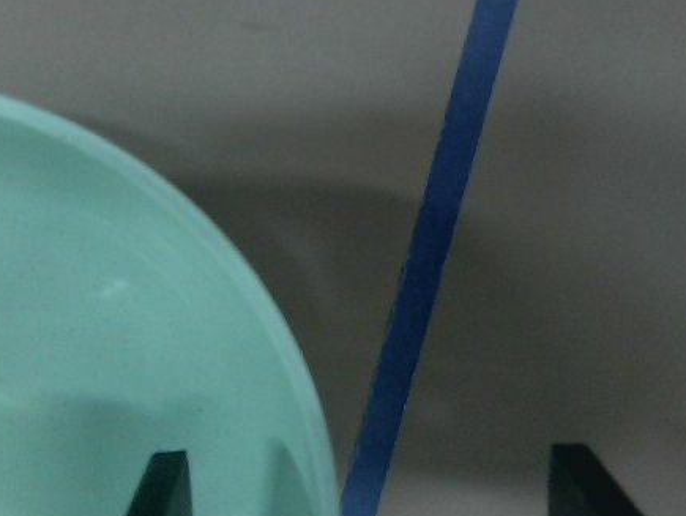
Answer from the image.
How much distance separates the camera from pixel (519, 164)? -> approximately 18.2 centimeters
Is pixel (322, 109) in excess of 10 centimeters from the lens? -> yes
Compute the norm of the vector from pixel (519, 164) to pixel (60, 87). -> approximately 11.6 centimeters
Estimate depth: pixel (365, 199). -> approximately 18.3 centimeters
What is the distance between pixel (322, 109) and pixel (341, 52), measured point to point? -> approximately 1.5 centimeters
